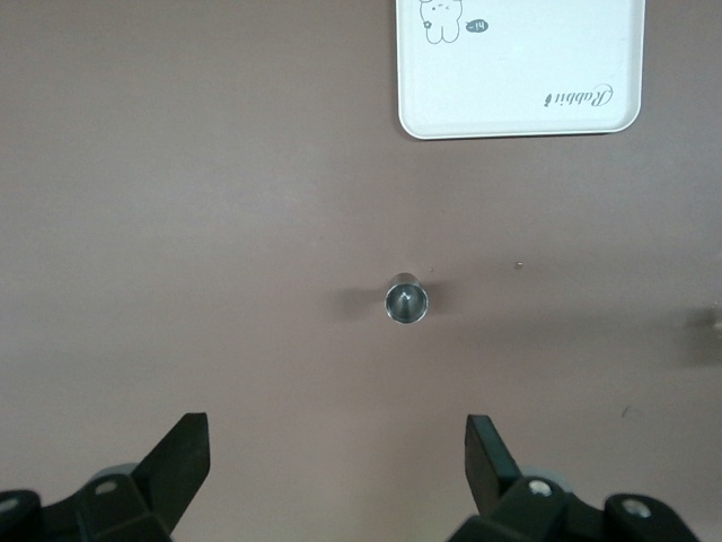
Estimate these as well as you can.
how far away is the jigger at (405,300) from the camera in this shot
20.9 in.
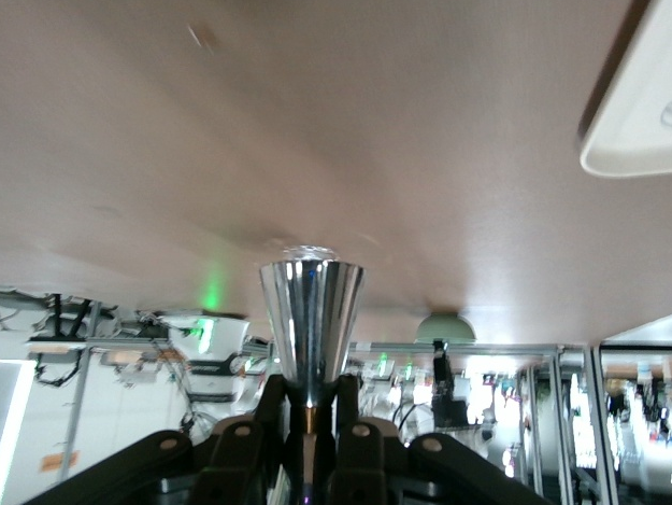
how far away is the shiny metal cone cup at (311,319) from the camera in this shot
5.7 in.
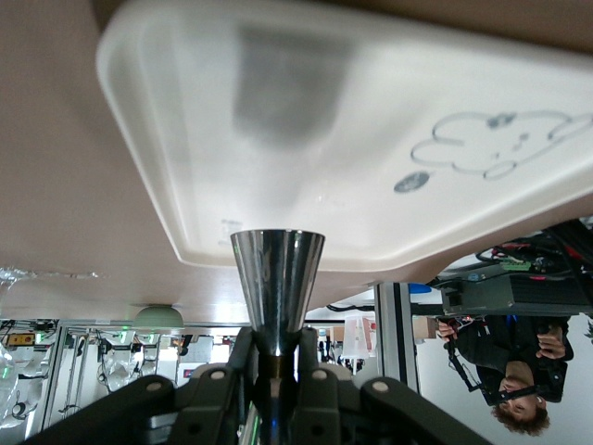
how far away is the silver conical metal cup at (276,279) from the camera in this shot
5.7 in.
